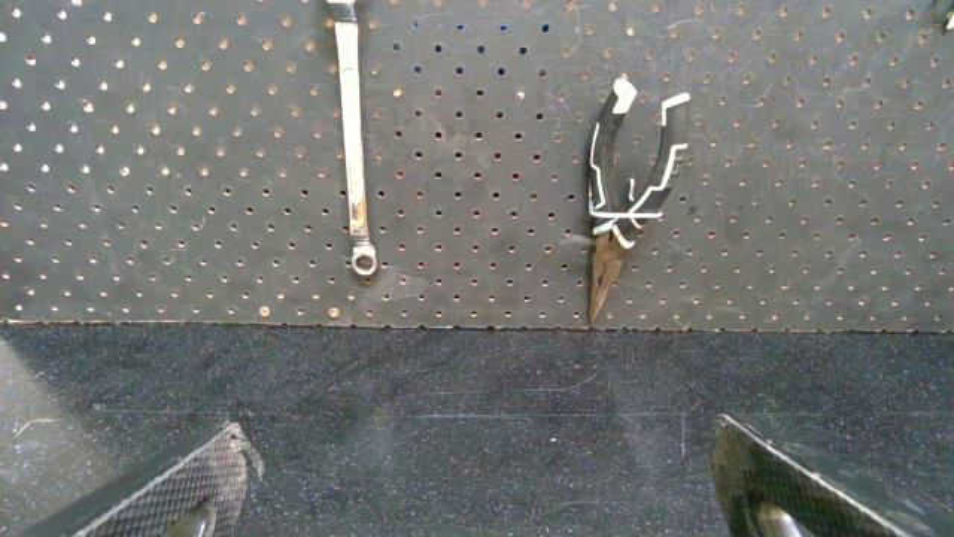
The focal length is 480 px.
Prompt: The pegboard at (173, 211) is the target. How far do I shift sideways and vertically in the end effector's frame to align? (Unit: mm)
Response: Go 220 mm left and 39 mm down.

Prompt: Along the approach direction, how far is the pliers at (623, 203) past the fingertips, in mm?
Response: About 259 mm.

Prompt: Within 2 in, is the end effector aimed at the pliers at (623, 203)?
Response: no

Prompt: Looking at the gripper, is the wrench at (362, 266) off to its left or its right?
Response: Left!

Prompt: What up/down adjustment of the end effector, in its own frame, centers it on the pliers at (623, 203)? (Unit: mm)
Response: Move 35 mm down.

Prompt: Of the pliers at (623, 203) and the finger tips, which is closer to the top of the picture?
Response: The pliers at (623, 203) is closer to the top edge than the finger tips.

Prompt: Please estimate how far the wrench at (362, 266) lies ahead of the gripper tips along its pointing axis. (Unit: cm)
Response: 24.1 cm forward.

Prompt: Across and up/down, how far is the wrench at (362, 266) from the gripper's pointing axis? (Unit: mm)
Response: Shift 91 mm left and 81 mm down.

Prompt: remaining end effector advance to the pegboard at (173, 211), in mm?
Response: About 234 mm along the axis.

